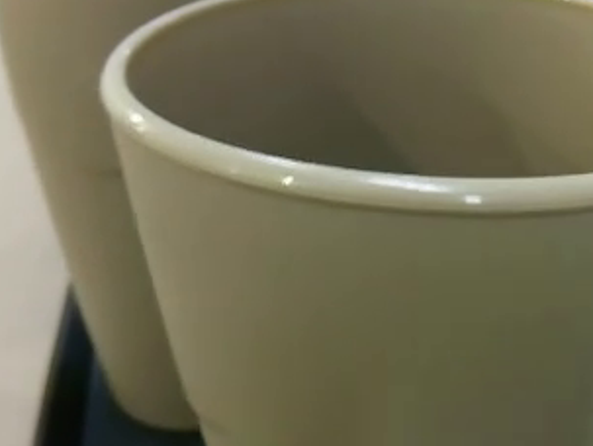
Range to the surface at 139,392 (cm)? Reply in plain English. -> From the viewpoint of this photo, the surface at 139,392 is 23.0 centimeters away.
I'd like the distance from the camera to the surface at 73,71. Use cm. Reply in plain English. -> Seen from the camera, the surface at 73,71 lies at a depth of 16.5 centimeters.
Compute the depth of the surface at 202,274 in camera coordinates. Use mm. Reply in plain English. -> The surface at 202,274 is at a depth of 76 millimeters.
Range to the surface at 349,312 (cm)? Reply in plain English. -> Seen from the camera, the surface at 349,312 lies at a depth of 6.7 centimeters.
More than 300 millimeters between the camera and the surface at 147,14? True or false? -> False
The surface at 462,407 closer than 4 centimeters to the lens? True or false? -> False
